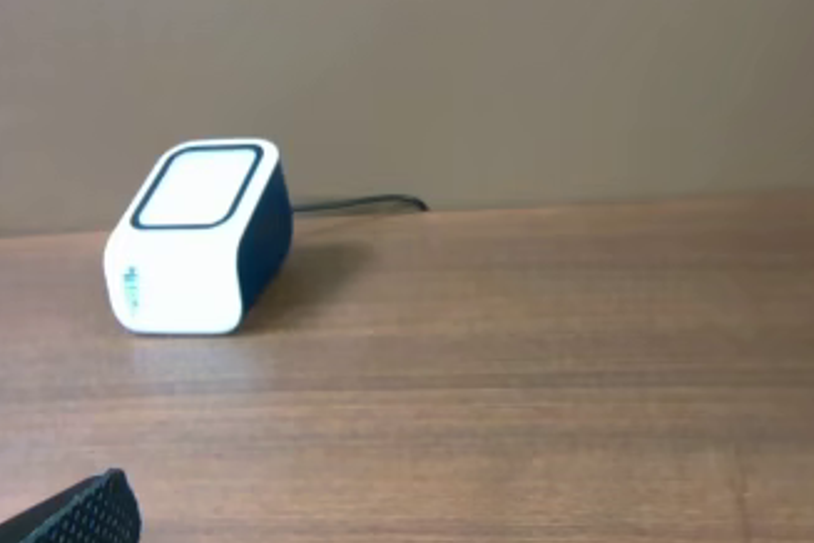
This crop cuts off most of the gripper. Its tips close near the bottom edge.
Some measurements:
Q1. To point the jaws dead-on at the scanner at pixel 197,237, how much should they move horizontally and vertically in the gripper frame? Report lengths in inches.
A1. left 8.0, down 5.6

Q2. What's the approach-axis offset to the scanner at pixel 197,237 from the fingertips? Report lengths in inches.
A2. 14.5

